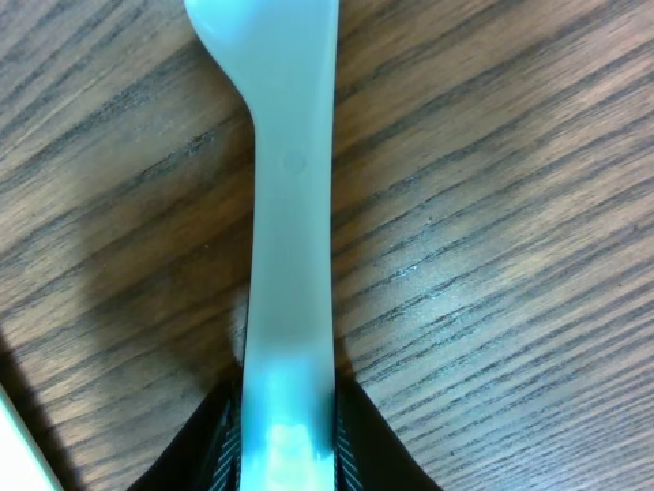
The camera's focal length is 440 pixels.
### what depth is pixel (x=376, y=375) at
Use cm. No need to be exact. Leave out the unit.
10

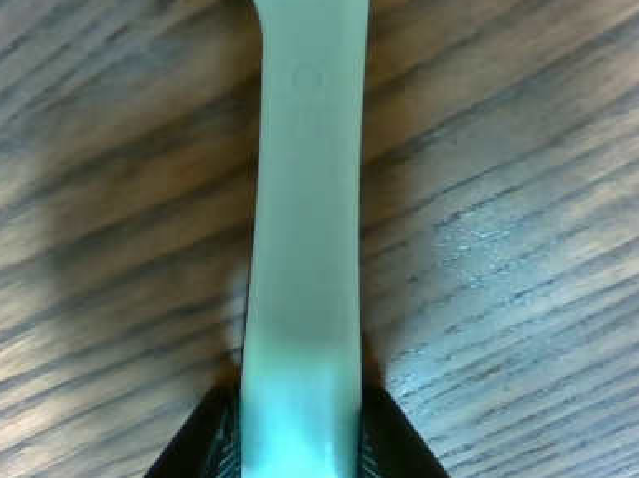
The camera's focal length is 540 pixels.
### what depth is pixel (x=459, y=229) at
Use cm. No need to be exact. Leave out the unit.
8

